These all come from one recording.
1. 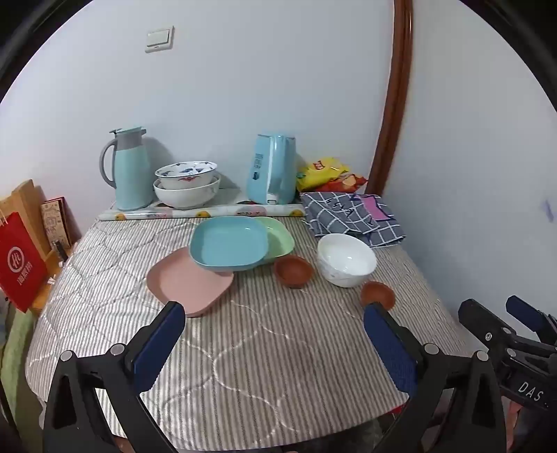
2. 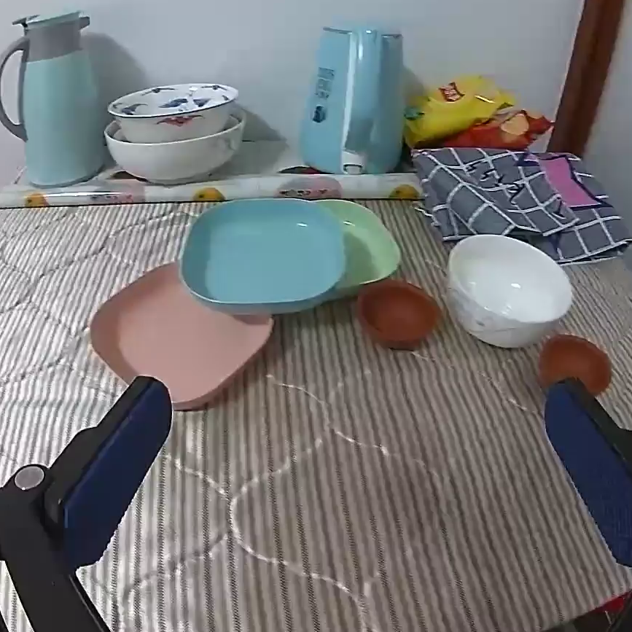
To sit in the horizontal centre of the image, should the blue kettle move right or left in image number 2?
right
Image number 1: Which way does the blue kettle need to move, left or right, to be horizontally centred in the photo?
right
